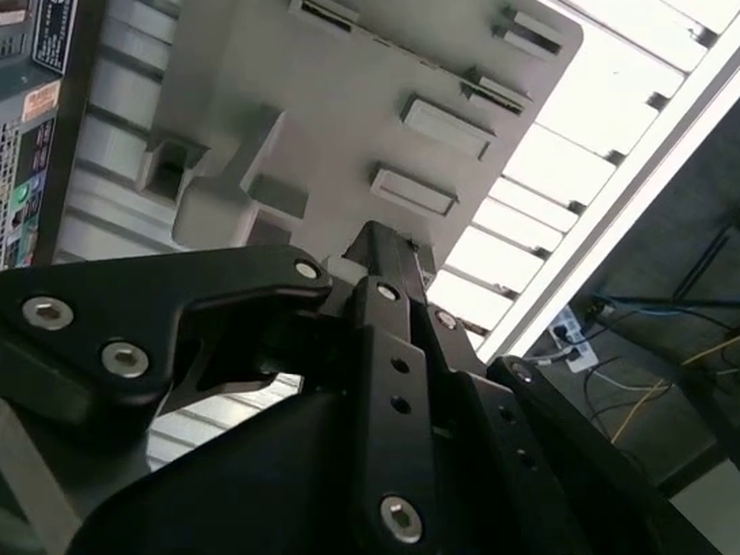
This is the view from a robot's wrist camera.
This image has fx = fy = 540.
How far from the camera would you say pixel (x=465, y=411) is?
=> 99 millimetres.
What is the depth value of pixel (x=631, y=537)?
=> 92 millimetres.
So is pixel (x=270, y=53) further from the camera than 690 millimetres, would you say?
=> No.
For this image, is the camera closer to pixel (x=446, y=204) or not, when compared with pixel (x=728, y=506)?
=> Yes.
